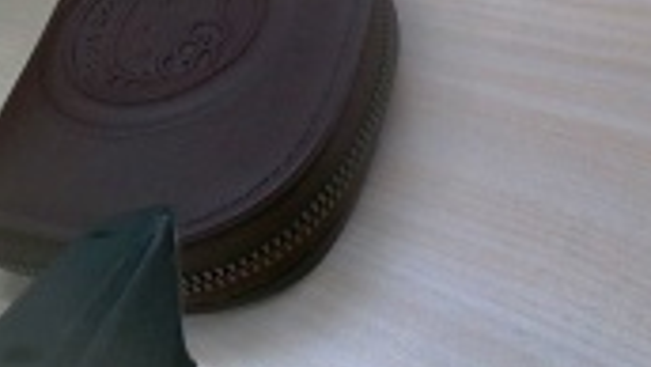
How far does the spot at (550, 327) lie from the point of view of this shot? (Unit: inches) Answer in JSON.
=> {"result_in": 6.0}
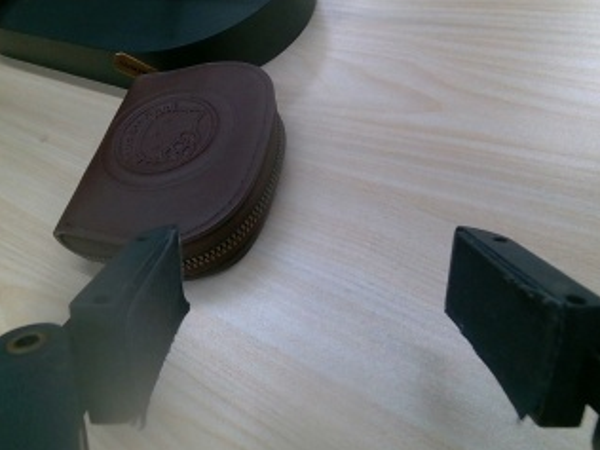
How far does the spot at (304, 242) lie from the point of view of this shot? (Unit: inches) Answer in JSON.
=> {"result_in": 6.7}
